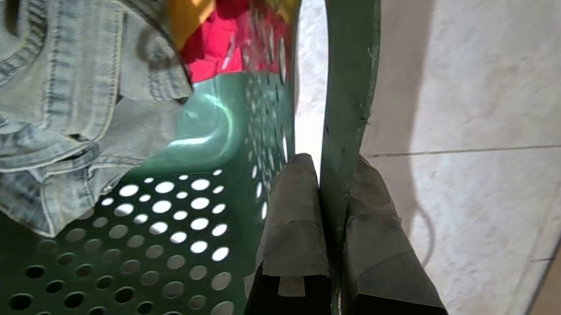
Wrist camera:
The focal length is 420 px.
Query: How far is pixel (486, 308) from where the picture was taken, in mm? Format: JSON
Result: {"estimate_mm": 700}
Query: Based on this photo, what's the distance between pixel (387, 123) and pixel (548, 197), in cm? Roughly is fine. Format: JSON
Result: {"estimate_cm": 30}
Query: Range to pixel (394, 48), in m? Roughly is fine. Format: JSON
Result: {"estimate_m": 0.47}
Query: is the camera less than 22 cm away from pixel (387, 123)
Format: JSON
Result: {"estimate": false}
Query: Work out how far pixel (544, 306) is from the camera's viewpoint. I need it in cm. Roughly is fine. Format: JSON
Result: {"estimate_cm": 68}
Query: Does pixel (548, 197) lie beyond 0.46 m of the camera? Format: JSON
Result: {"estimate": true}
